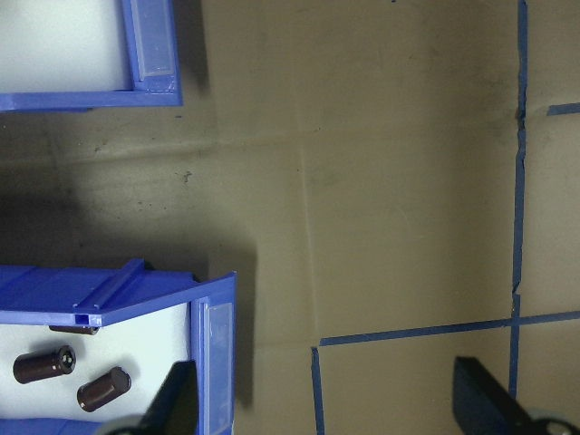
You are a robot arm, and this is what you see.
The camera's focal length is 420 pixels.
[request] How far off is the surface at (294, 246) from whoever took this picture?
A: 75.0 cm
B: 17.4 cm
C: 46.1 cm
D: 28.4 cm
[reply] C
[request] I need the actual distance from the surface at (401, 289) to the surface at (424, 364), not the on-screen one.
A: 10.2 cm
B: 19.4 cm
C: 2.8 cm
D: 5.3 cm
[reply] A
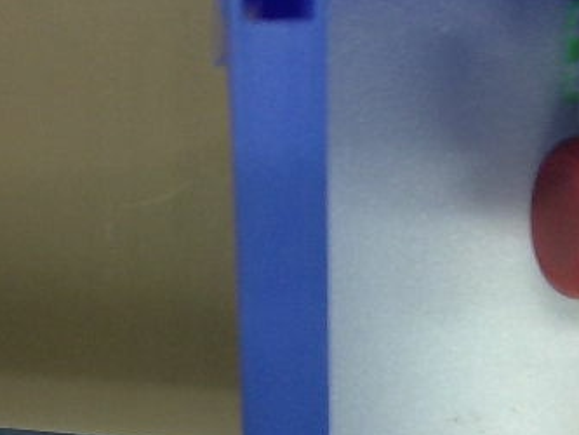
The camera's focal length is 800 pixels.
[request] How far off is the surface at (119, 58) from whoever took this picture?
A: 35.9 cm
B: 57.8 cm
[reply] A
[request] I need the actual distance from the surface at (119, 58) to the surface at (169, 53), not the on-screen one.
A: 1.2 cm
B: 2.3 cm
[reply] B
